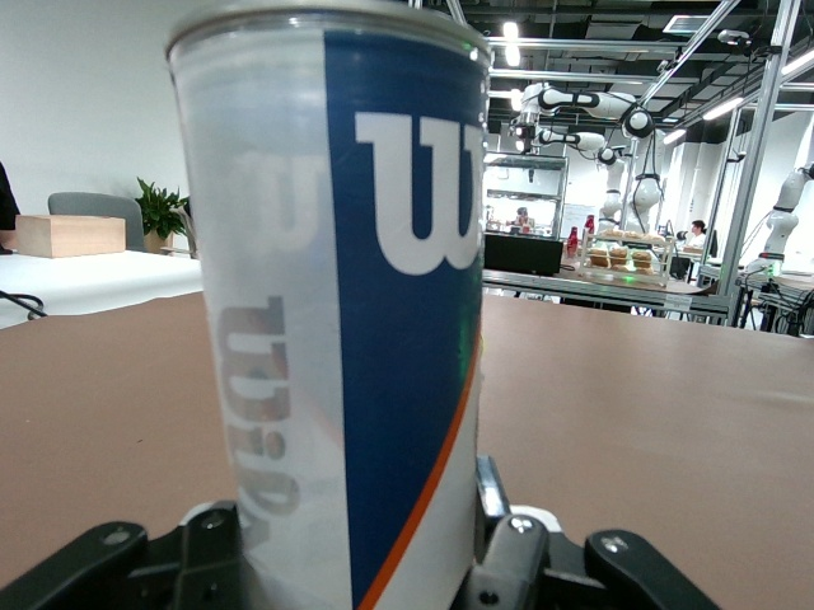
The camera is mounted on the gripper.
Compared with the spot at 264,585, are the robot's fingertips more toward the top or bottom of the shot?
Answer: top
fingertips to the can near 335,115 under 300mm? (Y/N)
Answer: Y
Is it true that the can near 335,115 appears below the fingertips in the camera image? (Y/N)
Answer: N
